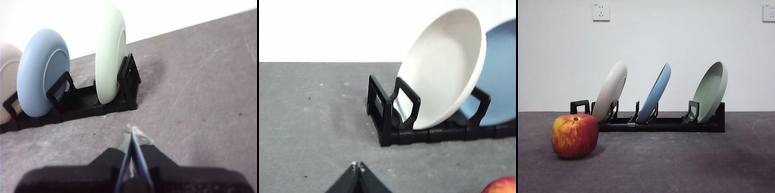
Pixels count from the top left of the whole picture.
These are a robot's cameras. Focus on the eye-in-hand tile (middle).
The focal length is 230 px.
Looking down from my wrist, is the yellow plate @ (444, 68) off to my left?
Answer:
no
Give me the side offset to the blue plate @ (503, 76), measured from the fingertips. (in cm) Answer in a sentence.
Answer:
In the left-right direction, the blue plate @ (503, 76) is displaced from the claw by 25.7 cm right.
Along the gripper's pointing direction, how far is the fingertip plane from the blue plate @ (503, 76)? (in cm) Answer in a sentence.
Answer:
The gripper's remaining advance to be level with the blue plate @ (503, 76) is 31.3 cm.
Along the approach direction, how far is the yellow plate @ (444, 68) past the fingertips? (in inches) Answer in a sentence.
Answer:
Ignoring sideways offset, the yellow plate @ (444, 68) is ahead of the fingertips along the gripper's axis by 11.7 in.
